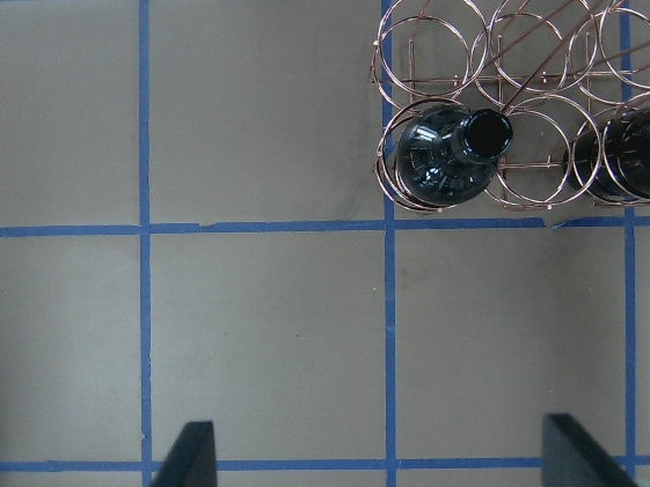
Estimate the distance from the camera to the point at [313, 215]. 534 mm
Need depth of the point at [12, 152] from the camera. 543 mm
What's the z-distance of the point at [227, 138] from the camera? 535 mm
Is the point at [599, 366] out past 300 mm from the camera? Write 1 for yes and 0 for no. 1
